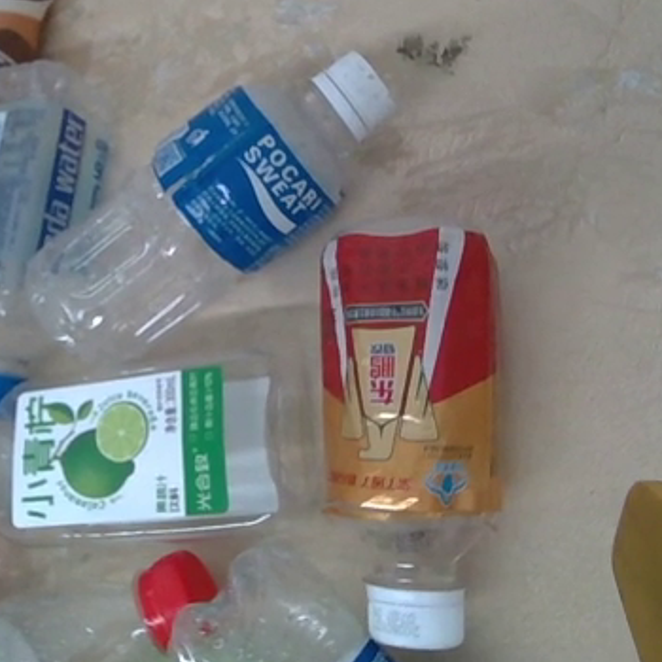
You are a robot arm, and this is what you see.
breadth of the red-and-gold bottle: 5.3 cm.
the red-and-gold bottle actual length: 12.9 cm.
